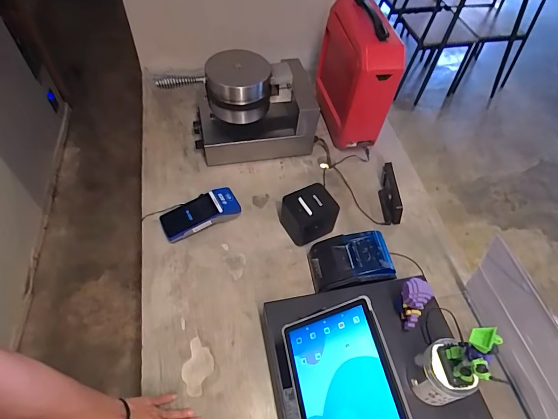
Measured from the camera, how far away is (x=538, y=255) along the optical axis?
185.6 cm

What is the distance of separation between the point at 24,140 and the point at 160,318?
1648 mm

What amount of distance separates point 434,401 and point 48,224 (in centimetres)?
185.3

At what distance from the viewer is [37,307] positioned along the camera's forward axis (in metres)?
1.477

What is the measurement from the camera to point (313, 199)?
0.902 m

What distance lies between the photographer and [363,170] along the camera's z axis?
110.7cm

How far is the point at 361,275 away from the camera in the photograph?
2.579 feet

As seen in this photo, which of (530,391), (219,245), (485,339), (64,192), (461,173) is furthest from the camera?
(461,173)

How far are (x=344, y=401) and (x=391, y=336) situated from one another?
0.244m

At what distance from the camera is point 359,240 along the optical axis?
829 millimetres

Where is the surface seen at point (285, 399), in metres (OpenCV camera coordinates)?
(0.012, 0.345, 0.626)

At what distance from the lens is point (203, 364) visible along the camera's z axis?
29.00 inches

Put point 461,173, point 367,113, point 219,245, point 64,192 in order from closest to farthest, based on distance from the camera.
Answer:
point 219,245 < point 367,113 < point 64,192 < point 461,173

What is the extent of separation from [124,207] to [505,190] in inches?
86.92

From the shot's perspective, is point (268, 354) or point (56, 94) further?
point (56, 94)

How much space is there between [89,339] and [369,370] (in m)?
1.368

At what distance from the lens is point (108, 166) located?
80.31 inches

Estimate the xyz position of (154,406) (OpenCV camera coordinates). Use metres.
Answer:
(-0.222, 0.353, 0.620)

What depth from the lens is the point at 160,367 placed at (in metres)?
0.729

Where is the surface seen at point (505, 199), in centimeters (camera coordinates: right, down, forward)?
(135.0, -5.5, 209.2)

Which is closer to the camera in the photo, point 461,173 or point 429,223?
point 429,223

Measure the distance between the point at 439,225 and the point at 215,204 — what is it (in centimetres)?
61.8
